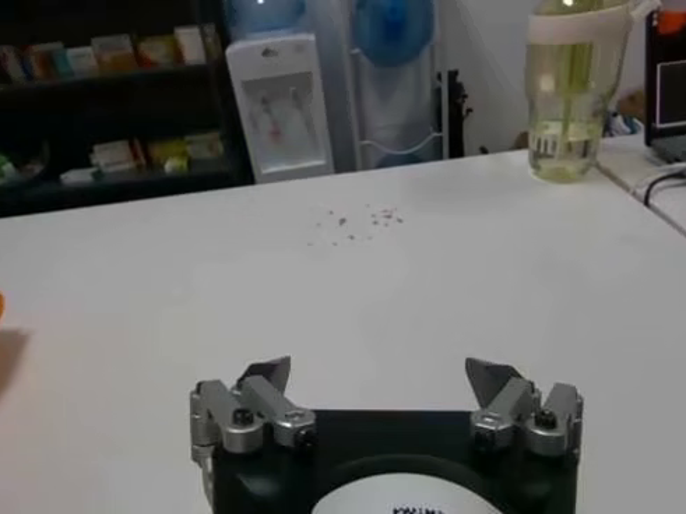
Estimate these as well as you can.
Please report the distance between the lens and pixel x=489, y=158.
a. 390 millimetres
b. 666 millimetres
b.
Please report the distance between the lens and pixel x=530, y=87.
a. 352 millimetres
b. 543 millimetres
b.
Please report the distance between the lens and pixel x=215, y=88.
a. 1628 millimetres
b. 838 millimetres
a.
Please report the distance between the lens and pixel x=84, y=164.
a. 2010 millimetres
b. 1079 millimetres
a.
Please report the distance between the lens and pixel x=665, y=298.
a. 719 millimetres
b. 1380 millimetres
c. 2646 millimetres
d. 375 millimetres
d.
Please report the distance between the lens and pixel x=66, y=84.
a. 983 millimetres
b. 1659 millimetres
b.
